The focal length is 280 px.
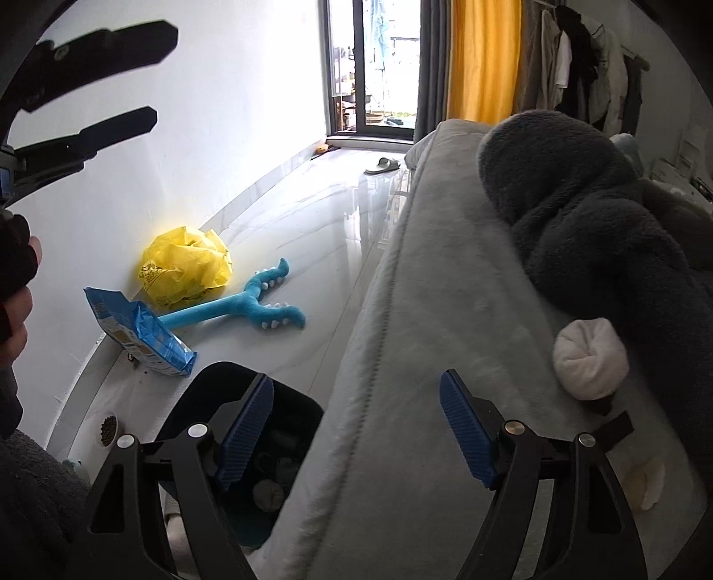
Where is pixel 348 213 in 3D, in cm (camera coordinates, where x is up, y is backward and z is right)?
(38.8, -117.2, -3.2)

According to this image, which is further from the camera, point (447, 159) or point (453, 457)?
point (447, 159)

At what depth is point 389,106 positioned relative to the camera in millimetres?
1763

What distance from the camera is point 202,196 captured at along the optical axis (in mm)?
967

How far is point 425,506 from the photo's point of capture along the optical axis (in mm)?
112

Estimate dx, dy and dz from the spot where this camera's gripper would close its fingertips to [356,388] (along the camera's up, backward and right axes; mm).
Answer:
(-24, -55, -1)

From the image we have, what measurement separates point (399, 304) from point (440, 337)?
49mm

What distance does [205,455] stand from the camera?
6.2cm

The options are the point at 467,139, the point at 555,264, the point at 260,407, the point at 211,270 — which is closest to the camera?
the point at 260,407

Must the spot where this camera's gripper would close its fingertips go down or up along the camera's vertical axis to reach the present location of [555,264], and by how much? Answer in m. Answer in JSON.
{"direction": "up", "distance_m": 0.068}

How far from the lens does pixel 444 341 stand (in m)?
0.188

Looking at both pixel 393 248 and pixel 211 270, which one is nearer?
pixel 393 248

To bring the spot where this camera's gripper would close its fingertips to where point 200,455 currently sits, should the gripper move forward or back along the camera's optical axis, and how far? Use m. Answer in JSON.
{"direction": "back", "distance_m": 0.069}

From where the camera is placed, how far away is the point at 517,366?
0.169m

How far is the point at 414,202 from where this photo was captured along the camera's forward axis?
38.0cm

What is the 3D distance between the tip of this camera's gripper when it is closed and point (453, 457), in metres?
0.076

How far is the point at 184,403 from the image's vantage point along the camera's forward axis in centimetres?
32.0

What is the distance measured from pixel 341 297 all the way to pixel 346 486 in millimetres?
716

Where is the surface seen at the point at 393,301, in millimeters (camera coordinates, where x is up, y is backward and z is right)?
(-1, -232, 32)

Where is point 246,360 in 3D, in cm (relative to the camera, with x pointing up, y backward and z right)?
(-15.9, -68.6, -29.4)

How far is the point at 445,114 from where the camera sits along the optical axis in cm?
134.0

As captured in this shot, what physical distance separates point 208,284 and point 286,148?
1105 millimetres

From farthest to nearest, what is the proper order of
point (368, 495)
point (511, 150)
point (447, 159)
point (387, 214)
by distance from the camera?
point (387, 214), point (447, 159), point (511, 150), point (368, 495)

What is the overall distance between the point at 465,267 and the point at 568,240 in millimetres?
104

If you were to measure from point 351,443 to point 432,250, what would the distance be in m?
0.203

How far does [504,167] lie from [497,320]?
17.3cm

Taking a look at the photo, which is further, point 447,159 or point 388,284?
point 447,159
